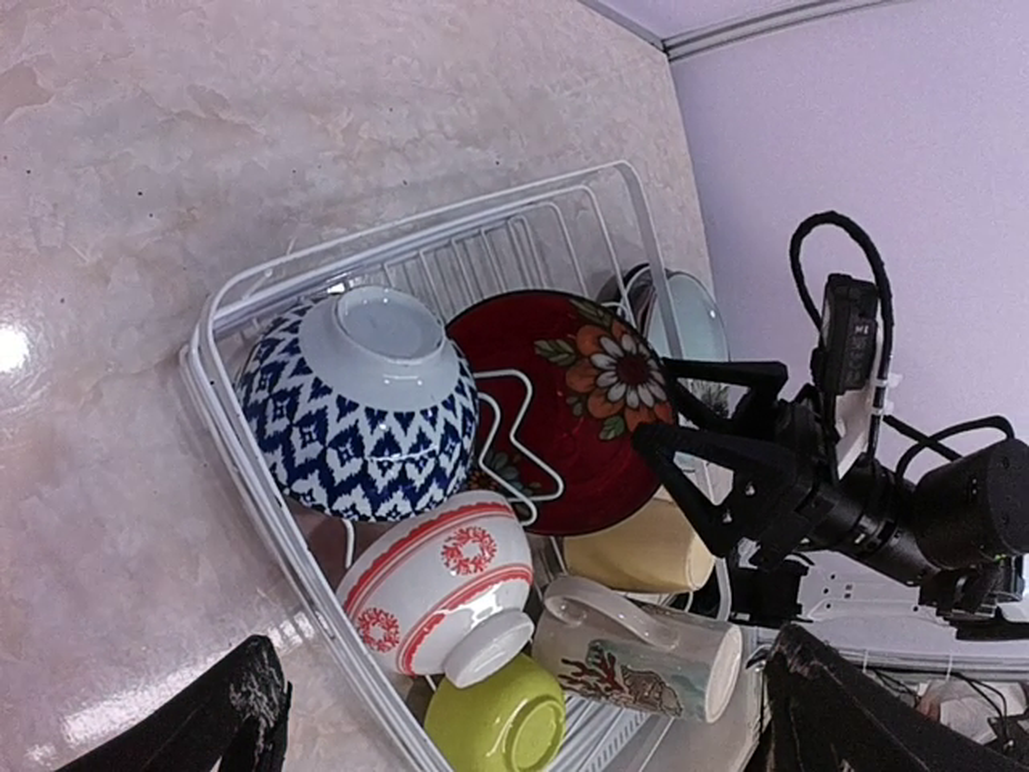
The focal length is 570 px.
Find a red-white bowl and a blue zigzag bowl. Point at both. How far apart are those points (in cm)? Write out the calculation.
Red-white bowl: pixel (434, 595), depth ≈ 23.0 cm
Blue zigzag bowl: pixel (356, 390), depth ≈ 20.2 cm
Offset across the image ≈ 9.1 cm
Depth offset = 23.0 - 20.2 = 2.8 cm
Straight-line distance = √(offset across the image² + depth offset²) = √(9.1² + 2.8²) = 9.5 cm
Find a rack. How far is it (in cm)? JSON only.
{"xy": [566, 232], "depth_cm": 49.5}
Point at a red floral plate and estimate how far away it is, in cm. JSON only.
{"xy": [590, 369], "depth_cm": 31.4}
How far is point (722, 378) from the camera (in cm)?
30.2
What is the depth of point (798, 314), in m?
0.758
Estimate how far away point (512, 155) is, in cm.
44.5
